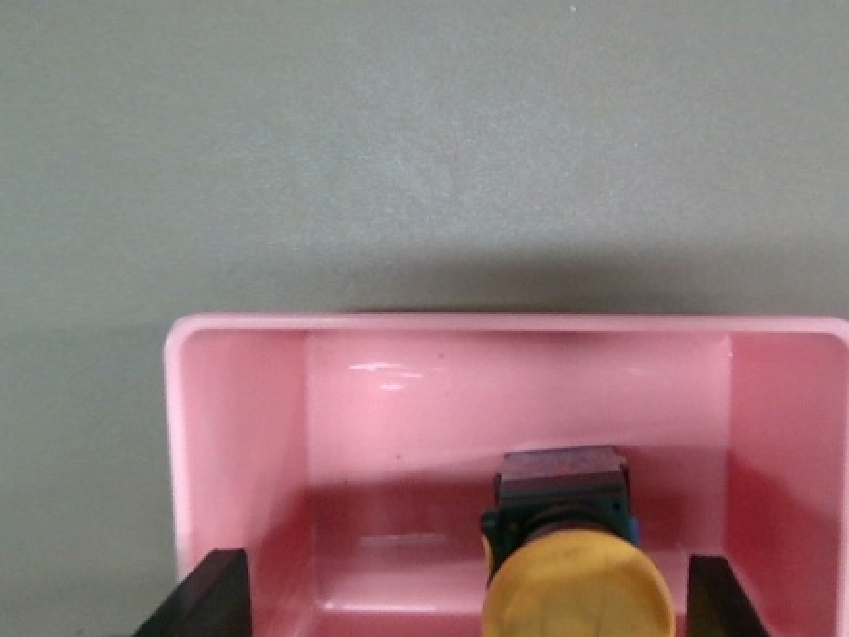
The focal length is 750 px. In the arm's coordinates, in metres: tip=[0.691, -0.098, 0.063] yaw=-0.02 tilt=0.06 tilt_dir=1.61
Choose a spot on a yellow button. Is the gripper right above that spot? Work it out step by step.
Yellow button: at (578, 616)
Spot straight below the gripper: (478, 552)
Gap right in the picture ≈ 0.021 m
Gap up in the picture ≈ -0.002 m
Picture right, in the arm's axes = (cos(yaw), sin(yaw)) = (cos(-0.02), sin(-0.02)) = (1.000, -0.020)
Picture up, in the arm's axes = (-sin(yaw), cos(yaw)) = (0.020, 1.000)
Move = gap right × picture right + gap up × picture up = 0.021 × (1.000, -0.020) + (-0.002) × (0.020, 1.000) = (0.021, -0.002) m
Target = tip + move = (0.691, -0.098) + (0.021, -0.002) = (0.712, -0.100) m
Length of the move = √(0.021² + (-0.002)²) = 0.021 m
Lined up (within 0.02 m)? 0.021 ≥ 0.02, so no
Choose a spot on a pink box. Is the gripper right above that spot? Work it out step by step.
Pink box: at (337, 439)
Spot straight below the gripper: (478, 552)
Gap right in the picture ≈ -0.046 m
Gap up in the picture ≈ 0.015 m
Picture right, in the arm's axes = (cos(yaw), sin(yaw)) = (cos(-0.02), sin(-0.02)) = (1.000, -0.020)
Picture up, in the arm's axes = (-sin(yaw), cos(yaw)) = (0.020, 1.000)
Move = gap right × picture right + gap up × picture up = -0.046 × (1.000, -0.020) + 0.015 × (0.020, 1.000) = (-0.046, 0.016) m
Target = tip + move = (0.691, -0.098) + (-0.046, 0.016) = (0.645, -0.082) m
Length of the move = √((-0.046)² + 0.016²) = 0.049 m
Lined up (within 0.02 m)? 0.049 ≥ 0.02, so no
